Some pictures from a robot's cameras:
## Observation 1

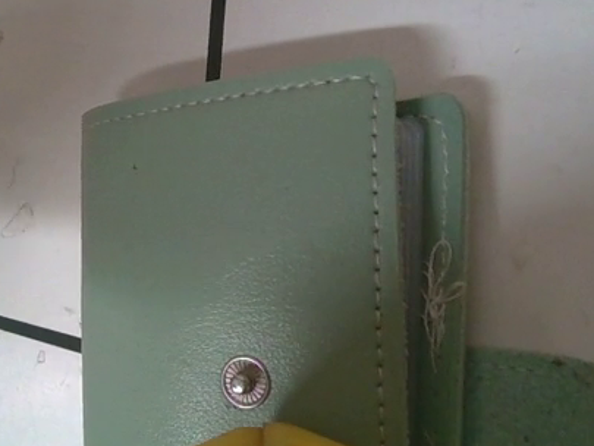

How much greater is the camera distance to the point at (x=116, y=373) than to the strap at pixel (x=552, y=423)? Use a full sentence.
From the viewpoint, the point at (x=116, y=373) is farther than the strap at pixel (x=552, y=423) by approximately 0.020 m.

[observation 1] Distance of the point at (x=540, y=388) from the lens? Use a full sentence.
Judging by eye, the point at (x=540, y=388) is 0.092 m from the camera.

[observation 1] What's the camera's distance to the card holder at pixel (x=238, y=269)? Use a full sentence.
The depth of the card holder at pixel (x=238, y=269) is 0.098 m.

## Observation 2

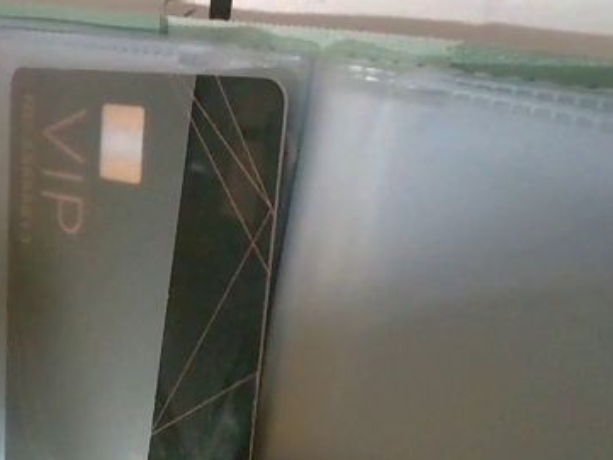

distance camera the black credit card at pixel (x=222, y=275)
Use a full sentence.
The black credit card at pixel (x=222, y=275) has a depth from the camera of 0.095 m.

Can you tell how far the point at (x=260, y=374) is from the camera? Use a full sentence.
In this image, the depth of the point at (x=260, y=374) is roughly 0.094 m.

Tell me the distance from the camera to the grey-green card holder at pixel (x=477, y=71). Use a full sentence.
In this image, the depth of the grey-green card holder at pixel (x=477, y=71) is roughly 0.078 m.

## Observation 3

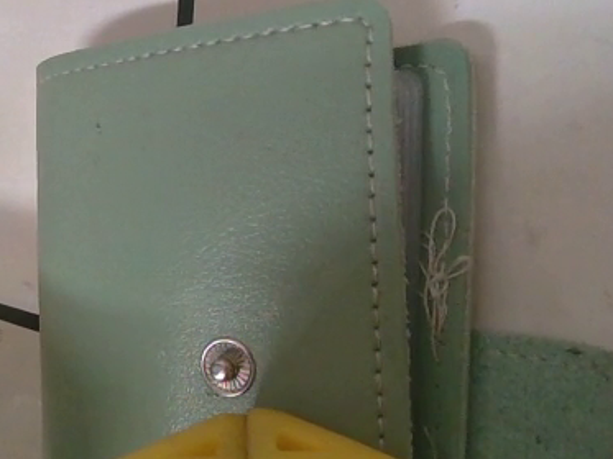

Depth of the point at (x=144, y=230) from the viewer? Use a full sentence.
Relative to the camera, the point at (x=144, y=230) sits at a depth of 0.102 m.

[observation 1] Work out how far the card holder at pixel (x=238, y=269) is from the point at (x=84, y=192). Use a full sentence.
distance from the card holder at pixel (x=238, y=269) to the point at (x=84, y=192) is roughly 0.041 m

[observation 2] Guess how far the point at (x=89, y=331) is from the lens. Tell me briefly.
The scene depth at the point at (x=89, y=331) is 0.111 m.

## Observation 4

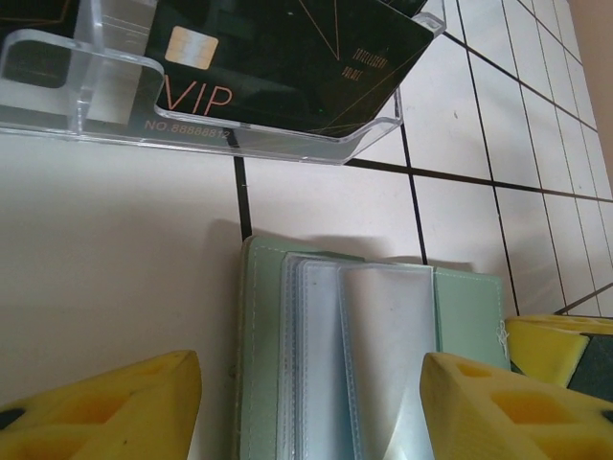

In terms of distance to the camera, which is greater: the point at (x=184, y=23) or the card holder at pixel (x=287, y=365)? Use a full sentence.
Given the point at (x=184, y=23) and the card holder at pixel (x=287, y=365), the farther one from the lens is the card holder at pixel (x=287, y=365).

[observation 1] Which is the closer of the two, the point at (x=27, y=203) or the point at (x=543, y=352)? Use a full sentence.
In the depth comparison of the point at (x=27, y=203) and the point at (x=543, y=352), the closer one is the point at (x=543, y=352).

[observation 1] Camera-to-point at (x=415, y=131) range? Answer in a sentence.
The distance between the camera and the point at (x=415, y=131) comes out to 0.098 m.

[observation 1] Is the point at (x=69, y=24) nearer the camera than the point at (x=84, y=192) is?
No.

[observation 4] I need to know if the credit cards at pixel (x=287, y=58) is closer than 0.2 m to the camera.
Yes.

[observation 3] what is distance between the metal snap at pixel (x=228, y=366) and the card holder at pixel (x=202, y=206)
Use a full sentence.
The Euclidean distance from the metal snap at pixel (x=228, y=366) to the card holder at pixel (x=202, y=206) measures 0.024 m.

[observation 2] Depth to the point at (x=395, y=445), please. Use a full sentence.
In camera coordinates, the point at (x=395, y=445) has a depth of 0.085 m.

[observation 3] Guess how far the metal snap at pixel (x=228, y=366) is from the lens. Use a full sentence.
The metal snap at pixel (x=228, y=366) sits 0.096 m from the camera.

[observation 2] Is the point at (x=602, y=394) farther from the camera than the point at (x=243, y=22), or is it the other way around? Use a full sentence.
Of the point at (x=602, y=394) and the point at (x=243, y=22), the one sitting further away is the point at (x=243, y=22).

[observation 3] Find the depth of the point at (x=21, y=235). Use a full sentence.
Along the camera's viewing axis, the point at (x=21, y=235) is 0.145 m out.

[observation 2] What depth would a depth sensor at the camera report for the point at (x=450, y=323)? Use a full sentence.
Measured from the camera, the point at (x=450, y=323) is 0.080 m away.

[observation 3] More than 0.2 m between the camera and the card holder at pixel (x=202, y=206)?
No.

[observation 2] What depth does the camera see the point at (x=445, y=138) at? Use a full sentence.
The image puts the point at (x=445, y=138) at a depth of 0.079 m.

